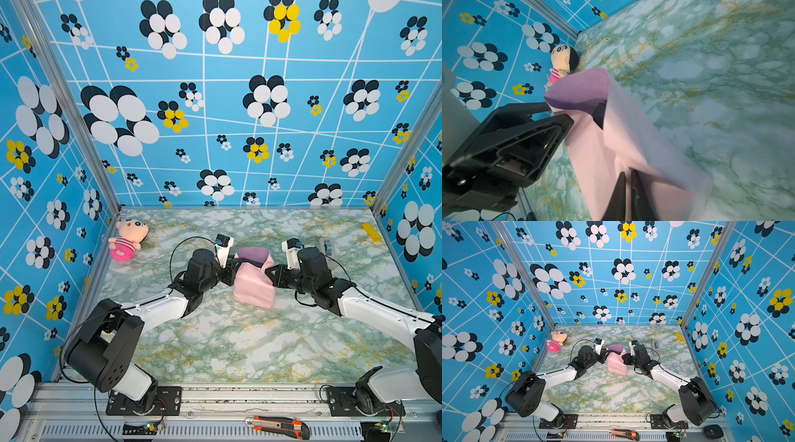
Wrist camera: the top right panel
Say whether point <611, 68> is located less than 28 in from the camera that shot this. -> yes
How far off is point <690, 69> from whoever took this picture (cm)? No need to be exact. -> 23 cm
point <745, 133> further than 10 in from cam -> no
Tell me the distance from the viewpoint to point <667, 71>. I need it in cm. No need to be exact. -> 26 cm
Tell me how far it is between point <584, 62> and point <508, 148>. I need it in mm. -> 442 mm
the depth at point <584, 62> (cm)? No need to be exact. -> 50 cm
